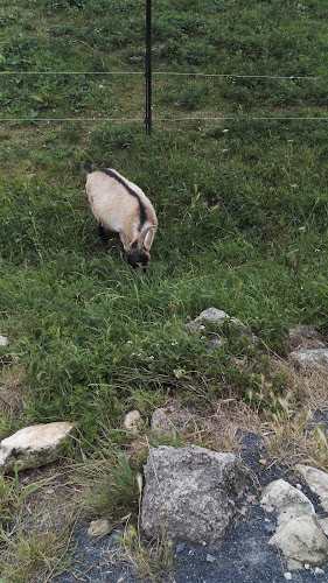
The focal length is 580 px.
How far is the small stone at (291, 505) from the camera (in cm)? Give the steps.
Edges: (279, 479), (311, 517)
Actual span ≈ 24.9 cm
Span in the image = √((311 − 279)² + (517 − 479)²) = 50 px
Distance = focal length × actual span ÷ span in the image = 580 × 24.9 ÷ 50 = 288.8 cm
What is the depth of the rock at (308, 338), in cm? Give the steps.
Edges: (289, 343), (326, 342)
Actual span ≈ 27.1 cm
Span in the image = √((326 − 289)² + (343 − 342)²) = 37 px
Distance = focal length × actual span ÷ span in the image = 580 × 27.1 ÷ 37 = 424.8 cm
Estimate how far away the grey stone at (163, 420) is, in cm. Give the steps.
Edges: (164, 408), (164, 432)
Actual span ≈ 14.7 cm
Span in the image = 432 − 408 = 24 px
Distance = focal length × actual span ÷ span in the image = 580 × 14.7 ÷ 24 = 355.2 cm
